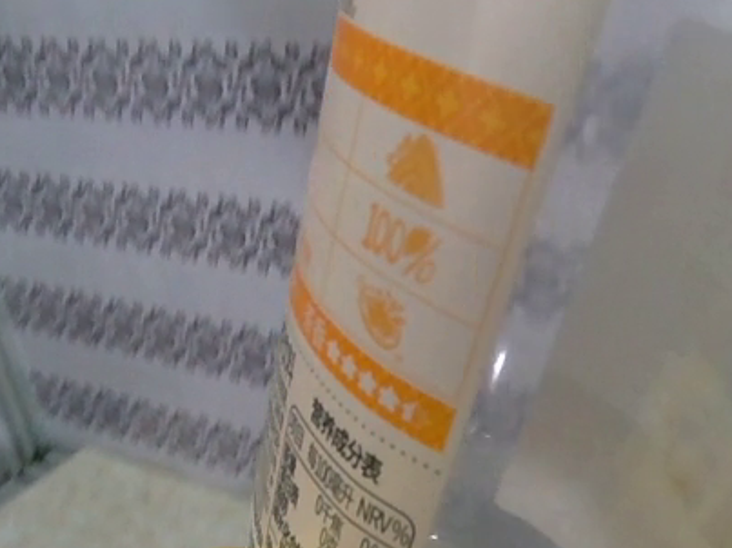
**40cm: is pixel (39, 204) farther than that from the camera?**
yes

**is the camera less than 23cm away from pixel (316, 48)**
no

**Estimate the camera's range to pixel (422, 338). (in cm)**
5.5

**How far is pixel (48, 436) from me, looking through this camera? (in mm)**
1001

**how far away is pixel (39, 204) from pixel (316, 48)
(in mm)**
407

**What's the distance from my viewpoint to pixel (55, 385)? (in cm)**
94.5

